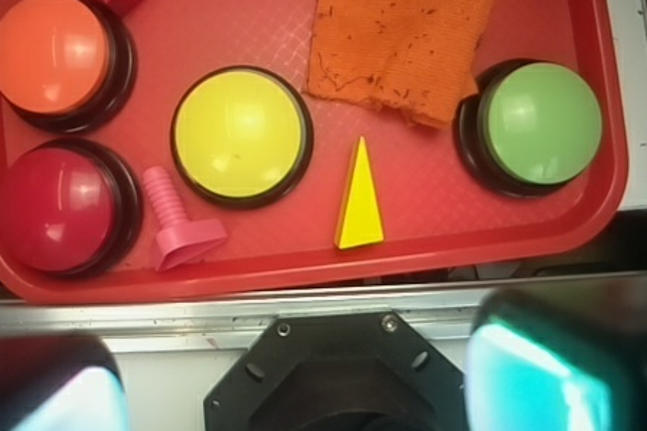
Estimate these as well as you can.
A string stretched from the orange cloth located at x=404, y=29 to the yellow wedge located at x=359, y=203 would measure 10.4 centimetres.
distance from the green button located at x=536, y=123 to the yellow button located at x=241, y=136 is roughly 16.9 centimetres
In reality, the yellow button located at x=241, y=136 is 8.1 centimetres wide.
